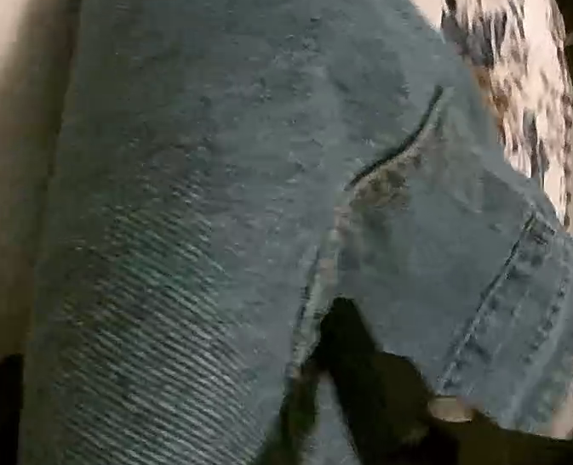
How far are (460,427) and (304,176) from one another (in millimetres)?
49

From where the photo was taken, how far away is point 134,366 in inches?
2.62

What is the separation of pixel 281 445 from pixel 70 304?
0.039m

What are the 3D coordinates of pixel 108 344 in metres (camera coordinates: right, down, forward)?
(-0.024, 0.016, 0.067)

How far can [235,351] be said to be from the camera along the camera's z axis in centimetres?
7.4

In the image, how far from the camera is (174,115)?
0.078 m

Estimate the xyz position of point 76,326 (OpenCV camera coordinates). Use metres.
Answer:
(-0.029, 0.014, 0.068)

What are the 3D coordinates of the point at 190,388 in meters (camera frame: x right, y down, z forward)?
(-0.013, 0.022, 0.068)

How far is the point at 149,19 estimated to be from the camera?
0.271 feet

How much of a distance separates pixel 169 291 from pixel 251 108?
0.033 meters

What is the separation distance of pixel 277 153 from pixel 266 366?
35mm

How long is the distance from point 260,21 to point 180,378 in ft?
0.207

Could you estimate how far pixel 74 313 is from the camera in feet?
0.226

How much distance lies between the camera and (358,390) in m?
0.083

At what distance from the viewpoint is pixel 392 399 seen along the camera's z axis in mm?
77

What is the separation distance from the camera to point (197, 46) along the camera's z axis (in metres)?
0.083

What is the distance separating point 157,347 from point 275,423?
0.023 m

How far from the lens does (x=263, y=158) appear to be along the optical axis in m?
0.083
